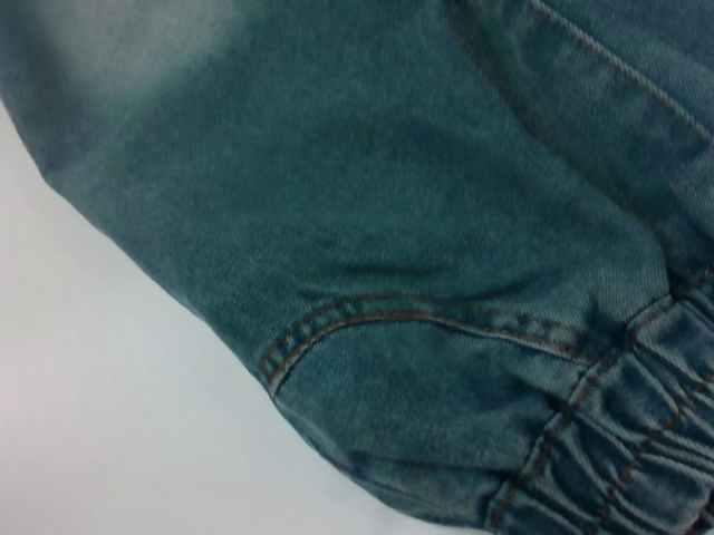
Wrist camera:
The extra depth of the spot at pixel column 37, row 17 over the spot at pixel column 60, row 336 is 3 in.
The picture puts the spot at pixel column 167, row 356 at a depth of 10 in.
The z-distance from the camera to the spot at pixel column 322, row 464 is 9 in.
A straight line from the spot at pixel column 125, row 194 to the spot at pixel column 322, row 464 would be 5 in long.
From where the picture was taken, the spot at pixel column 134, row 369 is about 10 in away.
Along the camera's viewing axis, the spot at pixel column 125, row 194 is 10 in out.
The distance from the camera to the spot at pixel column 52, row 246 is 11 in.
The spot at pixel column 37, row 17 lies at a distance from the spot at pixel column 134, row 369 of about 8 in.
